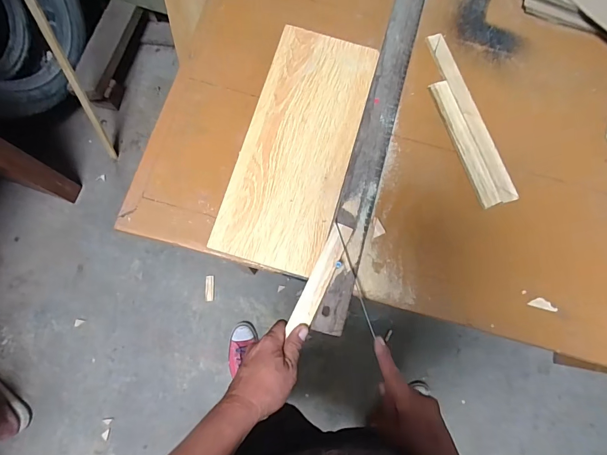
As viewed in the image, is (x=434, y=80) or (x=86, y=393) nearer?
(x=434, y=80)

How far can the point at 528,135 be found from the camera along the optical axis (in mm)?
576

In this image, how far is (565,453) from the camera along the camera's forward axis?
121.5 centimetres

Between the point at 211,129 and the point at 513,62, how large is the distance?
1.614ft

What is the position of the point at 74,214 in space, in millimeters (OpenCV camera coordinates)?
(-809, -46, 1308)

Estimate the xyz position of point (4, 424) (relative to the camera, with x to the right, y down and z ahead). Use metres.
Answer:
(-0.910, 0.598, 1.124)

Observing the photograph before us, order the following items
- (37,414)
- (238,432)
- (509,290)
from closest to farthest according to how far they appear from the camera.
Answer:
(238,432)
(509,290)
(37,414)

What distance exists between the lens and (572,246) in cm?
55.5

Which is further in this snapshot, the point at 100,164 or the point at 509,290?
the point at 100,164

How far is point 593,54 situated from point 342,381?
1.097m

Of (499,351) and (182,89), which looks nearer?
(182,89)

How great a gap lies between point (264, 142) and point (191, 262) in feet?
2.837

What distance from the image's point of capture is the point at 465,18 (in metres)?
0.613

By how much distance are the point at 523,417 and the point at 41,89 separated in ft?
6.256

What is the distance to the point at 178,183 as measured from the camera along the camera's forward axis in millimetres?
540

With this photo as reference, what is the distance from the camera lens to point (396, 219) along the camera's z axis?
1.779ft

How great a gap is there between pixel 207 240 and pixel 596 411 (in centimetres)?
147.4

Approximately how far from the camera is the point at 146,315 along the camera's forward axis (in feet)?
4.148

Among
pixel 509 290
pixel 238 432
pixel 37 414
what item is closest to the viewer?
pixel 238 432

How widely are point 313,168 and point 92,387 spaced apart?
1158 mm

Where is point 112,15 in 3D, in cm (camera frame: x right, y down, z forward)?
(-67.9, -75.0, 131.2)

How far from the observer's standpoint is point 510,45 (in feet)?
1.977

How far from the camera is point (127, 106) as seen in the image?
1.433 m
